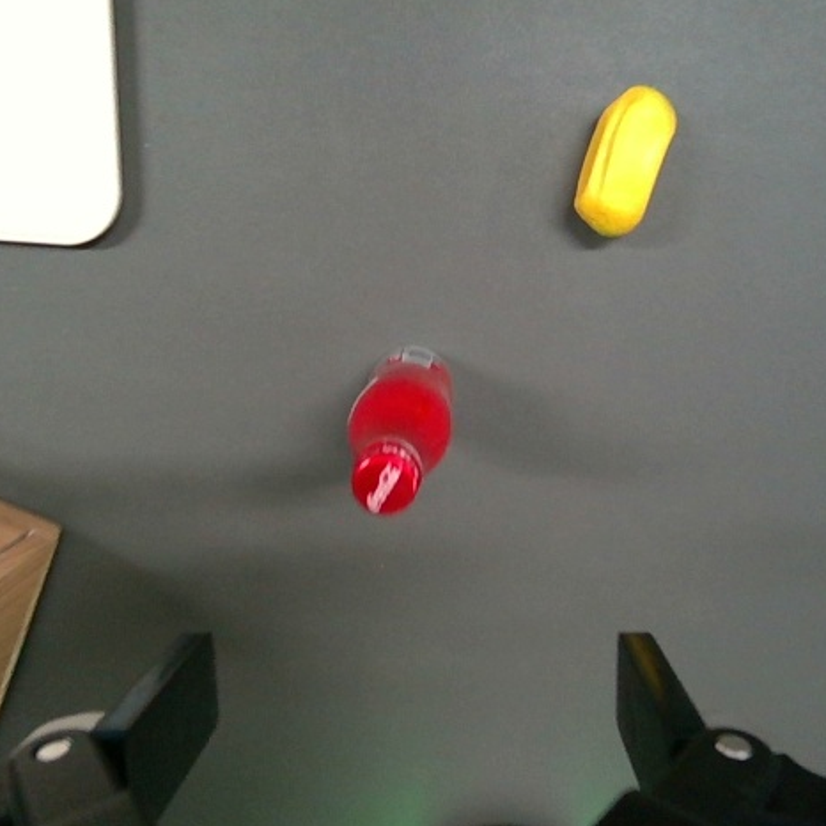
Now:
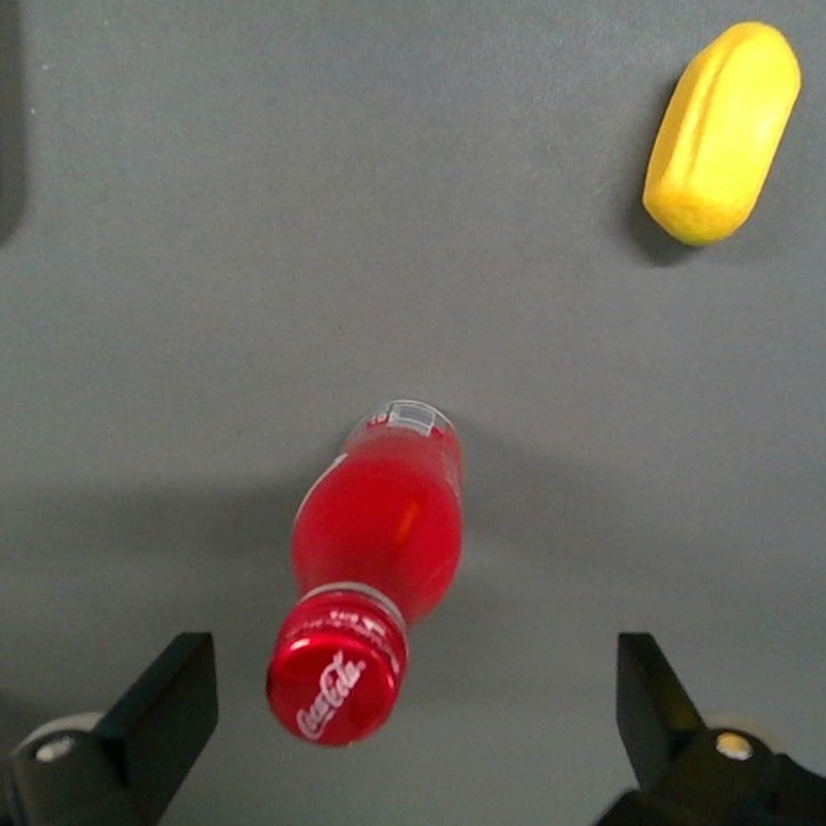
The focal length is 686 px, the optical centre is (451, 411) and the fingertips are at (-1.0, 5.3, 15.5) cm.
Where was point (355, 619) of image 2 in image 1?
[395, 449]
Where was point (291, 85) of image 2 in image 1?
[328, 125]
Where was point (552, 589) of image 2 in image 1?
[519, 478]
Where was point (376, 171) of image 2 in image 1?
[388, 184]
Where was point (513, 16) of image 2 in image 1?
[484, 75]
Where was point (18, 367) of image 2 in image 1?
[138, 328]
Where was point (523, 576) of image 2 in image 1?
[499, 469]
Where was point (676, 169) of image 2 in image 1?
[592, 187]
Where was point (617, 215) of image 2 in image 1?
[558, 214]
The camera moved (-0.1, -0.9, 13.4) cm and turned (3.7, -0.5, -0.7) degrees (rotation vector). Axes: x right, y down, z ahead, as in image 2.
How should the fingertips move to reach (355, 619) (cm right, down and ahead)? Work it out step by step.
In image 1: (395, 449)
Lens distortion: small
With the camera's turn undone = (395, 449) rotated by (-3.7, 0.5, 0.7) degrees = (400, 493)
Parallax in y = 493 - 619 = -126 px
Pixels from centre = 493 - 411 = 82 px
Depth = (focal length * move down - pixels from centre * move ahead) / parallax = (686 * (-0.9) - 82 * 13.4) / (-126) = (-617.4 - 1098.8) / (-126) = -1716.2 / (-126) = 13.6 cm
Right of the camera = (x - centre x) * depth / focal length = (355 - 451) * 13.6 / 686 = -1.9 cm
Down from the camera = (y - centre y) * depth / focal length = (619 - 411) * 13.6 / 686 = 4.1 cm
Offset = (right, down, depth) - fingertips = (-1.9, 4.1, 13.6) - (-1.0, 5.3, 15.5) = (-0.9, -1.2, -1.9) cm
Would closing now pinch that exact spot? maybe
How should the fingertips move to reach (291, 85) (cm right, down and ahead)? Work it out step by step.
In image 1: (328, 125)
Lens distortion: small
With the camera's turn undone = (328, 125) rotated by (-3.7, 0.5, 0.7) degrees = (340, 175)
Parallax in y = 175 - 85 = 90 px
Pixels from centre = 175 - 411 = -236 px
Depth = (focal length * move down - pixels from centre * move ahead) / parallax = (686 * (-0.9) - (-236) * 13.4) / 90 = (-617.4 - (-3162.4)) / 90 = 2545 / 90 = 28.3 cm
Right of the camera ~ -6.7 cm
Down from the camera ~ -13.5 cm
Offset = (right, down, depth) - fingertips = (-6.7, -13.5, 28.3) - (-1.0, 5.3, 15.5) = (-5.7, -18.8, 12.8) cm
Would closing now pinch that exact spot? no
